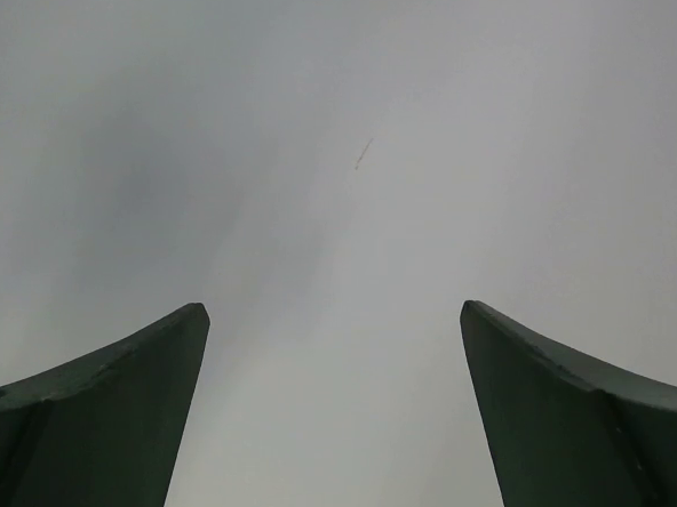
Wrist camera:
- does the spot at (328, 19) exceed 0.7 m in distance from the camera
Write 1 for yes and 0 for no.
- 0
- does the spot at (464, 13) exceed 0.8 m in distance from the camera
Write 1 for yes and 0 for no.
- 0
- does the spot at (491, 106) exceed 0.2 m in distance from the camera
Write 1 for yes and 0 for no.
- 1
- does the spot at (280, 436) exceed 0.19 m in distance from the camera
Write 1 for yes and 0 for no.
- 1
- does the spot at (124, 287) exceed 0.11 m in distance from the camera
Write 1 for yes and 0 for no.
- 1
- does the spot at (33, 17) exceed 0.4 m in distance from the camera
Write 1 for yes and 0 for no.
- 0
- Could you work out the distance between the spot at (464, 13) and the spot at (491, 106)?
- I get 0.070 m.
